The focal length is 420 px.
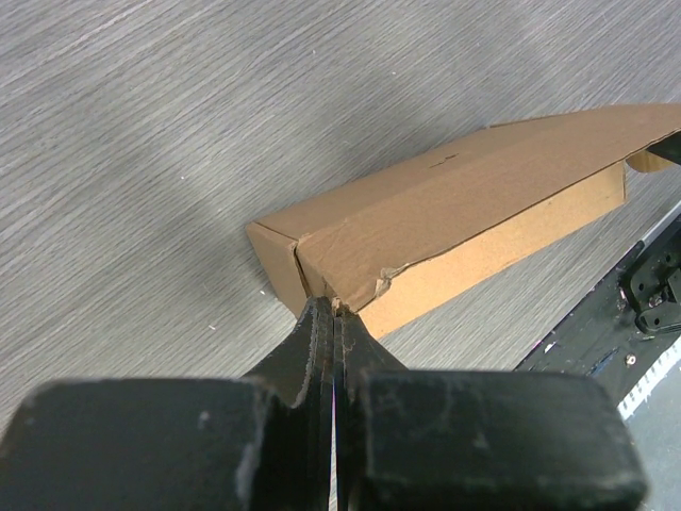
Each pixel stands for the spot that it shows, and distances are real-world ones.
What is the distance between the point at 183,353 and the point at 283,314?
6.0cm

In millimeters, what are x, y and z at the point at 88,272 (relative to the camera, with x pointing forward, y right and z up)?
(214, -130, -7)

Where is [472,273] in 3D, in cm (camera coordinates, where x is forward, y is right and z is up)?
(18.5, 5.8, -0.7)

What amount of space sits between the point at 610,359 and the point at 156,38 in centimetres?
41.2

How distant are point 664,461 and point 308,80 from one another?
18.61 inches

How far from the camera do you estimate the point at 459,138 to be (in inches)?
11.07

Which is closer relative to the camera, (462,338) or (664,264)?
(462,338)

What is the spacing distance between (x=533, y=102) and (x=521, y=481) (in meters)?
0.333

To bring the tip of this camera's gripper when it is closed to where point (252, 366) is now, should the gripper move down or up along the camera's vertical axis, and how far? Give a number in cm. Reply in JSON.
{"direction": "down", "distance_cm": 4.7}

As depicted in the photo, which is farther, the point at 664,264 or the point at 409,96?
the point at 664,264

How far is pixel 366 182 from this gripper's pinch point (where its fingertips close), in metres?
0.107

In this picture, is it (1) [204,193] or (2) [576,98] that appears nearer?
(1) [204,193]

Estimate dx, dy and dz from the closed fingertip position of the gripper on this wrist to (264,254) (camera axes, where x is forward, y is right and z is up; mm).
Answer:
(70, -37, 20)

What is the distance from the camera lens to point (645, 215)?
36.1 cm

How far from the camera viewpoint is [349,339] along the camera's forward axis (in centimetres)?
10.2

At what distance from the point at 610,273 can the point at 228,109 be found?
33.0 cm

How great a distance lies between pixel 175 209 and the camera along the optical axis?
8.90 inches

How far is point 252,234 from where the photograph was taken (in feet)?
0.740

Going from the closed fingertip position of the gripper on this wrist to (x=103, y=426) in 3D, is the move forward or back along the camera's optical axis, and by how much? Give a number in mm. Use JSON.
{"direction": "back", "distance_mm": 118}

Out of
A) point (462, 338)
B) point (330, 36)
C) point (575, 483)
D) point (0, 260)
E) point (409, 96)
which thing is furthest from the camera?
point (462, 338)

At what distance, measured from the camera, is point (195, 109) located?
0.225 metres

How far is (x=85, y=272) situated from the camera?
21.3cm

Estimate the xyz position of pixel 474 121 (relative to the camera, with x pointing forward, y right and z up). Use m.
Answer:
(0.289, 0.092, 0.094)

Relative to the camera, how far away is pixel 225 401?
1.28 inches

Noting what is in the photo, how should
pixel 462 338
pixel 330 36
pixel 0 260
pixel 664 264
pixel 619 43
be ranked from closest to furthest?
pixel 0 260 < pixel 330 36 < pixel 462 338 < pixel 619 43 < pixel 664 264

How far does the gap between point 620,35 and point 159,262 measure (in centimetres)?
38.5

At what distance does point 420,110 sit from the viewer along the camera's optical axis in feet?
0.898
